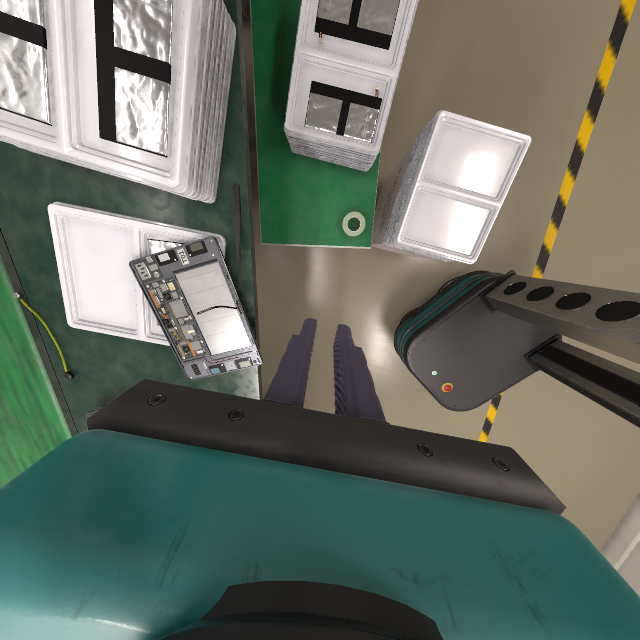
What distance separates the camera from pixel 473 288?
88.6 centimetres

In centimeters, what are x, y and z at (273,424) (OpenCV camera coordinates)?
(-1.4, 3.1, 6.7)

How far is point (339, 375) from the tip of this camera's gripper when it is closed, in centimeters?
7.6

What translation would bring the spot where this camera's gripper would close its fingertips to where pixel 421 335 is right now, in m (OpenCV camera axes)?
(0.415, 0.052, 0.719)

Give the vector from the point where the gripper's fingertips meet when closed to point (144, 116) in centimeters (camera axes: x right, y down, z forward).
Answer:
(-21.1, -25.2, 5.6)

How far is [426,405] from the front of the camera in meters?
1.349

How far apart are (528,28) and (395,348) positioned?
131.3 cm

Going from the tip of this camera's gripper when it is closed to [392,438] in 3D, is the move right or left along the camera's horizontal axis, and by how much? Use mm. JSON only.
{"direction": "right", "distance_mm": 18}

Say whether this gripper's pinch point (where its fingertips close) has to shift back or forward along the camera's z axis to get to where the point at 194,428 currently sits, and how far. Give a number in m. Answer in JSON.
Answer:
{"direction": "back", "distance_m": 0.147}

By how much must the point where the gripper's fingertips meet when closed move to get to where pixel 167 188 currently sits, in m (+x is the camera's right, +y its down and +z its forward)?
(-0.202, -0.182, 0.082)

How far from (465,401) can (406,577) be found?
3.981 feet

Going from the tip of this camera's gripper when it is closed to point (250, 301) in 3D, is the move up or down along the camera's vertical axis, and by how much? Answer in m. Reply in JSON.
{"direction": "up", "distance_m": 0.046}

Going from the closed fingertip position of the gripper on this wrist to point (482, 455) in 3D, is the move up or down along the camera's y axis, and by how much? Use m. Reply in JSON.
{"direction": "down", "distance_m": 0.031}

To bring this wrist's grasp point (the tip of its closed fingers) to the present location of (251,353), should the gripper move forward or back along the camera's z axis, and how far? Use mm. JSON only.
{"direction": "forward", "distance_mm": 216}

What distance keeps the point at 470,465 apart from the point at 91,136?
47.0 cm

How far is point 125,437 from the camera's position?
0.178 feet

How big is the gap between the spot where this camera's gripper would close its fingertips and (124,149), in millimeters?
341

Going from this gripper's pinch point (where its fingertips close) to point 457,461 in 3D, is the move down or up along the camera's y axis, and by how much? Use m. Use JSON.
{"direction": "down", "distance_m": 0.030}

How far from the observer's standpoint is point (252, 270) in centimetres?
39.4

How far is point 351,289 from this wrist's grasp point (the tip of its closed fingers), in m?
0.968
